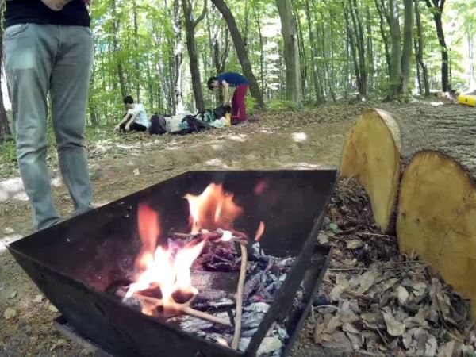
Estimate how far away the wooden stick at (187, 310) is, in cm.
160.2
